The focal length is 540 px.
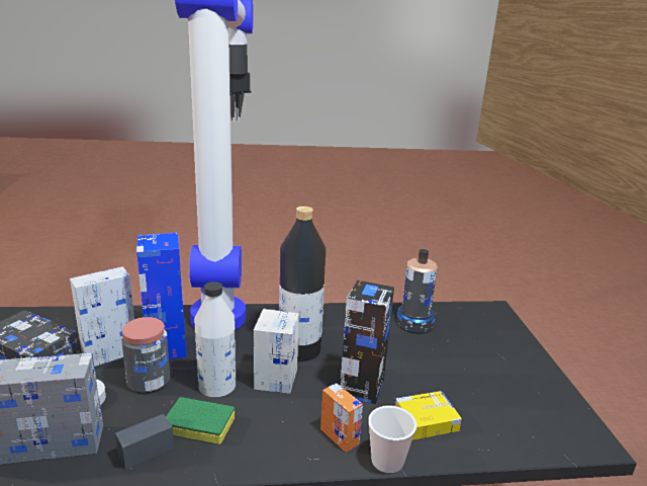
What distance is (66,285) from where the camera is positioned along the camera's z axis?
2600mm

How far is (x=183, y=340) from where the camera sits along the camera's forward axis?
42.06 inches

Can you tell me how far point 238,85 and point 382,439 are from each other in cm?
103.8

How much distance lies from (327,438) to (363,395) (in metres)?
0.117

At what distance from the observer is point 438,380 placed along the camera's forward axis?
41.36 inches

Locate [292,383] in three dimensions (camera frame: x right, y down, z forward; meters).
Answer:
(-0.058, 0.264, 1.016)

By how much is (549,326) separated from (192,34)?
2094mm

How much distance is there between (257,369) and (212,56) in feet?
1.861

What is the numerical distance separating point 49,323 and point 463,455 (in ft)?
2.660

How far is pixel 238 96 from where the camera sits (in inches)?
58.86

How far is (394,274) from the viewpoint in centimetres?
285.4

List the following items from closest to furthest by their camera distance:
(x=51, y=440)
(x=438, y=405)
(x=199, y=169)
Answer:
(x=51, y=440)
(x=438, y=405)
(x=199, y=169)

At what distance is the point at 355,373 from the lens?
3.168 feet

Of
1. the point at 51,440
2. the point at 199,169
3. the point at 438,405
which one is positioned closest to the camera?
the point at 51,440

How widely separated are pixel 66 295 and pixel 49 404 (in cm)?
188.6

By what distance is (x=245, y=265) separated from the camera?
287.3cm

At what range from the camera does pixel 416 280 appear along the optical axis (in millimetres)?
1153

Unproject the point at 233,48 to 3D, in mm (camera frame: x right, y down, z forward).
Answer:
(-235, -506, 1407)

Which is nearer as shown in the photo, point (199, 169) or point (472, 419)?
point (472, 419)

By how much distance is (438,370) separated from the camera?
1.080 meters

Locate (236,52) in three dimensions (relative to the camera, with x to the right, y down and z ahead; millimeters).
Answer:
(-228, -497, 1413)

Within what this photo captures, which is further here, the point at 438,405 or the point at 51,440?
the point at 438,405

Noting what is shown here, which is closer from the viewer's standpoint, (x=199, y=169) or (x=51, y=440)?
(x=51, y=440)
